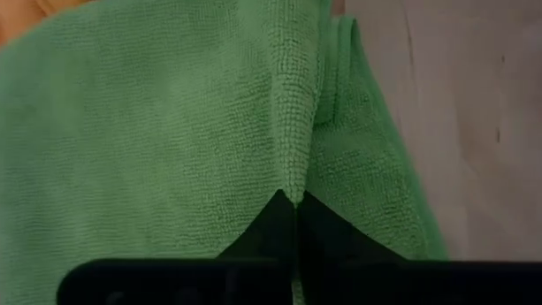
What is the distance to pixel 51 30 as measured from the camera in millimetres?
152

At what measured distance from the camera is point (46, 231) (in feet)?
0.455

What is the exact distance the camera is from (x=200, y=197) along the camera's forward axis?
0.433ft

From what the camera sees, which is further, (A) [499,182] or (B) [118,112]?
(B) [118,112]

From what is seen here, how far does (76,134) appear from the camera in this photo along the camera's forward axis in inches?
5.79

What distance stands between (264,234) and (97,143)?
119mm

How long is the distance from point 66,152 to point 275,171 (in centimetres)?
11.0

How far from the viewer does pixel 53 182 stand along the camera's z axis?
0.144 m

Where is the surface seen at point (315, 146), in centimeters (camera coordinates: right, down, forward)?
(2.0, -0.3, 12.8)

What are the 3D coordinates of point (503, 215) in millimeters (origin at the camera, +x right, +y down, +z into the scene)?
(98, 27, 120)

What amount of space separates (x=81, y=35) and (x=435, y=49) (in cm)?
18.2

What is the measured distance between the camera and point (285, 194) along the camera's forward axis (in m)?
0.099

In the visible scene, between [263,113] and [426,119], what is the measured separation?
0.251 feet

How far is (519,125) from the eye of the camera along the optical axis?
0.127m

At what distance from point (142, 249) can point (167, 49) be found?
0.100m

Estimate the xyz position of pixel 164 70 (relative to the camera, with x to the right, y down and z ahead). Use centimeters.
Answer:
(-5.5, -4.2, 14.7)

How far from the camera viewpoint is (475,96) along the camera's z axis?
0.437 ft

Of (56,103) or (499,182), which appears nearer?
(499,182)

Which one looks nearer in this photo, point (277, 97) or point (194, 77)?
point (277, 97)

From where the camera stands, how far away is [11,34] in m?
0.163

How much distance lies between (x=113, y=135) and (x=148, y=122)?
0.020 m
